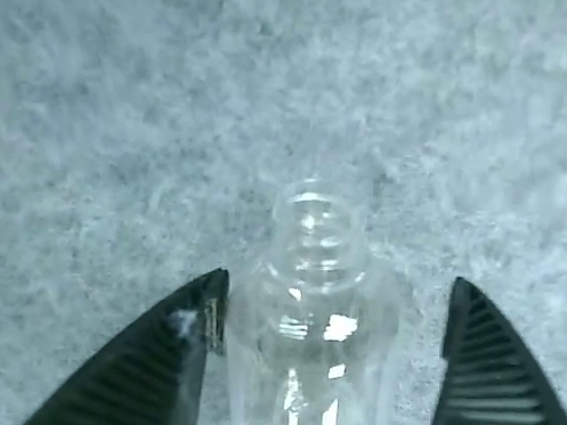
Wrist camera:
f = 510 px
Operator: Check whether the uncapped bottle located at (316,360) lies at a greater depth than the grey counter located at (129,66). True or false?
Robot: true
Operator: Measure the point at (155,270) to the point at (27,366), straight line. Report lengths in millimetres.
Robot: approximately 59 mm
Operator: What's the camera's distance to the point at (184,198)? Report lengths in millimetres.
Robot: approximately 130 mm
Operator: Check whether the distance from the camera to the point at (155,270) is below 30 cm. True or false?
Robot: true
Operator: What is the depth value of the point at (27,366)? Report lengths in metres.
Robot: approximately 0.163 m
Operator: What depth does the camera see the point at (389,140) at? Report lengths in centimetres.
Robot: approximately 12.0 cm
